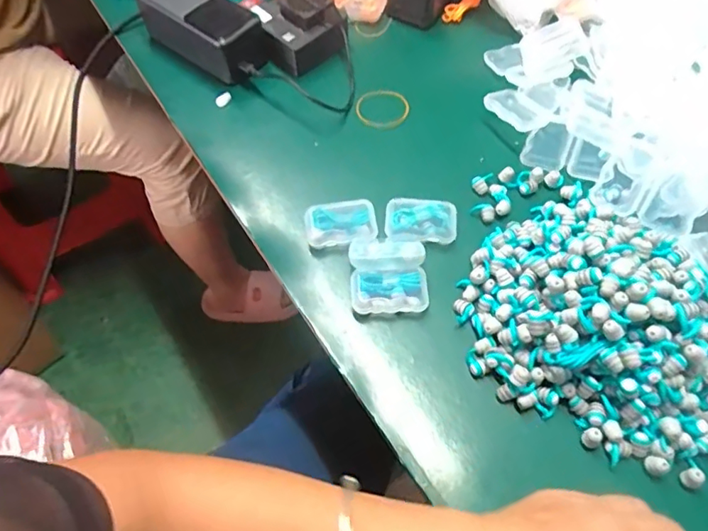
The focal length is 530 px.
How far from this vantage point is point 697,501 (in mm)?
324

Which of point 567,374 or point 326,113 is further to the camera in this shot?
point 326,113

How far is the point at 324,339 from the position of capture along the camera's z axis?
37.8 centimetres

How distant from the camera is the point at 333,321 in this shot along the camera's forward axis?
0.38 m

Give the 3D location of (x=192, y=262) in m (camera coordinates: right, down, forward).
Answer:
(-0.322, -0.006, 1.050)

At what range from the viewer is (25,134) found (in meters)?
0.78

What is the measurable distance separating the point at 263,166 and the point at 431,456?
0.28 metres

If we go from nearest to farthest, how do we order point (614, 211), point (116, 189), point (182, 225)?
point (614, 211), point (182, 225), point (116, 189)

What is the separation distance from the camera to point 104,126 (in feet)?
2.56

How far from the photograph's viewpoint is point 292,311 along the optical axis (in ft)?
3.82

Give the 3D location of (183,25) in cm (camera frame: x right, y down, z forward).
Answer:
(-15.6, -21.9, 48.3)

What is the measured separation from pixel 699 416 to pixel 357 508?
0.23 m

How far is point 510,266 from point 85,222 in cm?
108.2

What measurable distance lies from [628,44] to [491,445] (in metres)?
0.38

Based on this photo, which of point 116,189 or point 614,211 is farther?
point 116,189

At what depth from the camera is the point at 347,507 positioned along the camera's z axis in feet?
0.95

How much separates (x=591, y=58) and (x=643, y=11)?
0.11 m

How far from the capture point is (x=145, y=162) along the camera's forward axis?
2.770ft

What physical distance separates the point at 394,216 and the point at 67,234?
1036 millimetres

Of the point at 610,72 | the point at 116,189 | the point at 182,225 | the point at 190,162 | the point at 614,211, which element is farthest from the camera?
the point at 116,189

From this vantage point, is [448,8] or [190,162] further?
[190,162]

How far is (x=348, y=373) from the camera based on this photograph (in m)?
0.36

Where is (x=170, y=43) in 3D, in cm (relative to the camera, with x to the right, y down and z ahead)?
(-18.5, -22.4, 53.2)
